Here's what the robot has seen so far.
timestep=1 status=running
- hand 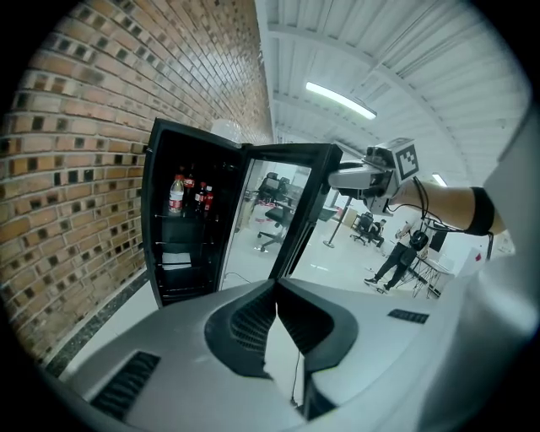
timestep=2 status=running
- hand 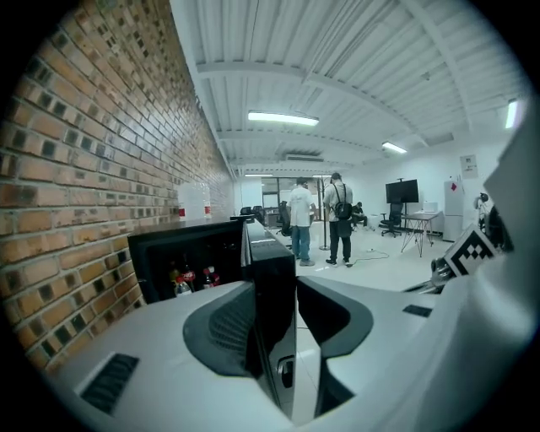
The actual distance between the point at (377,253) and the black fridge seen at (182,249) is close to 3168 mm.
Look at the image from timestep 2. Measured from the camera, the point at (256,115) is 1673 mm away.
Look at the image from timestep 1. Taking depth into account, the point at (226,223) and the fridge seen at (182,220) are 297 mm apart.
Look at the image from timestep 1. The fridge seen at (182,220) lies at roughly 614 mm from the camera.
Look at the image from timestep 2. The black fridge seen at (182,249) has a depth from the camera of 483 mm.
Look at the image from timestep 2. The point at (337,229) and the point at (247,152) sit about 3693 mm from each other.
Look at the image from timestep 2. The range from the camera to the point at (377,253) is 2163 mm.
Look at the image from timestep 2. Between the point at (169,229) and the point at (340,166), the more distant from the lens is the point at (340,166).
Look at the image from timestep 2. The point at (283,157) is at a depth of 4315 mm.
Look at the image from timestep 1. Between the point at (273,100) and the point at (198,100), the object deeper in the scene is the point at (273,100).
